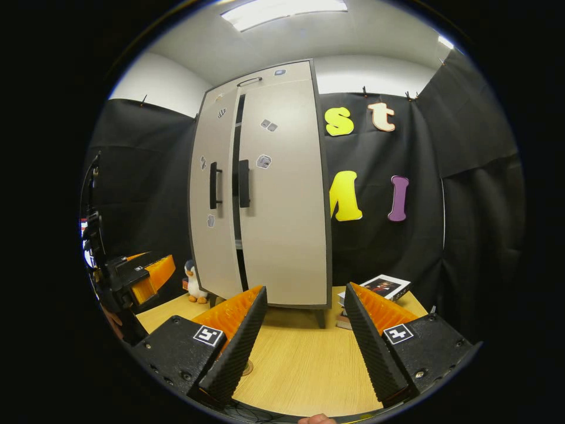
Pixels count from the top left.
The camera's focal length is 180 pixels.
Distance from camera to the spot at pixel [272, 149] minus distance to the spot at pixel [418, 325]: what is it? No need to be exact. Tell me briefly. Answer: The spot at pixel [272, 149] is farther by 0.45 m.
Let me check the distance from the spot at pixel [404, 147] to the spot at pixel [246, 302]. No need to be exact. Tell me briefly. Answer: Around 1.28 m.
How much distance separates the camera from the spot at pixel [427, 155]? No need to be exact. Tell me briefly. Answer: That's 0.85 m.
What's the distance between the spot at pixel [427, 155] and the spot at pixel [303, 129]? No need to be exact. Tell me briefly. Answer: Best guess: 1.03 m.
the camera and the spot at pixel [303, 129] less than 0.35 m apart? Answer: nope
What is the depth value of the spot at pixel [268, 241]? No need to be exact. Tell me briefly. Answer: Estimated at 0.51 m.
